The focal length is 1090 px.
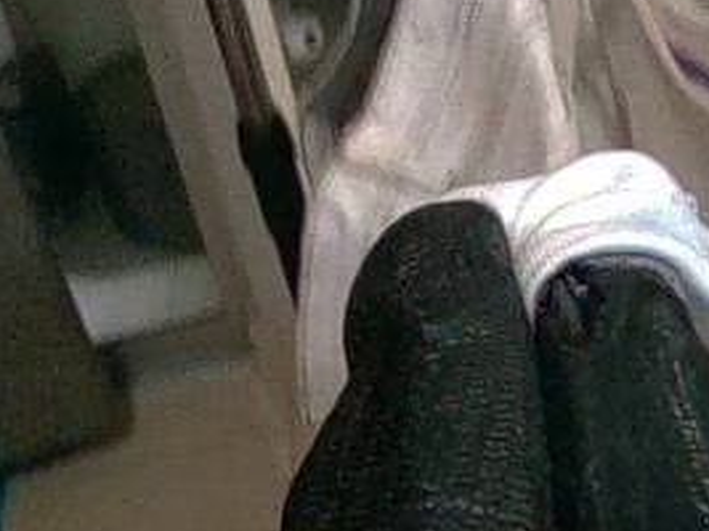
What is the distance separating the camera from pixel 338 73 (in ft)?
1.784

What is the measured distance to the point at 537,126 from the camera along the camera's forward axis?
15.76 inches

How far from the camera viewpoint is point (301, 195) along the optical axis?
24.29 inches

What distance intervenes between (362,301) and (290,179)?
1.741 ft

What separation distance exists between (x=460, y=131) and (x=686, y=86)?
0.145 m

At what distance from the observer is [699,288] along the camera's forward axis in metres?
0.089

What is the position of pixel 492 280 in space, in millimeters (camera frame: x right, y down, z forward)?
(10, 1, 80)

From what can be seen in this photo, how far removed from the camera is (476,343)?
0.073 metres

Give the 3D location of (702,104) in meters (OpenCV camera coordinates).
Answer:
(0.167, -0.077, 0.505)

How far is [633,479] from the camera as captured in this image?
64 millimetres

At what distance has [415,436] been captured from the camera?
0.216ft

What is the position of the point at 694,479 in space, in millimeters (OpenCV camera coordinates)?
(20, 12, 63)

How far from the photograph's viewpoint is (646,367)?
2.81 inches

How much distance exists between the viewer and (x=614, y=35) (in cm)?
55.6
